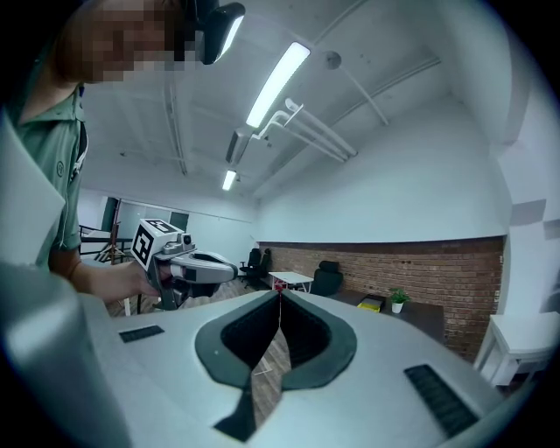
is the spot at x=363, y=149 nearer to camera compared to the spot at x=293, y=224
(yes/no) Answer: yes
closer to camera: the spot at x=249, y=159 or the spot at x=280, y=275? Answer: spot at x=280, y=275
Give the 3D distance separating the spot at x=333, y=311 and the spot at x=280, y=275. In feet, please. Roughly is fine. Digits only. Answer: 8
Can you tell me whether the spot at x=320, y=116 or the spot at x=286, y=181 is closer to the camera? Answer: spot at x=320, y=116
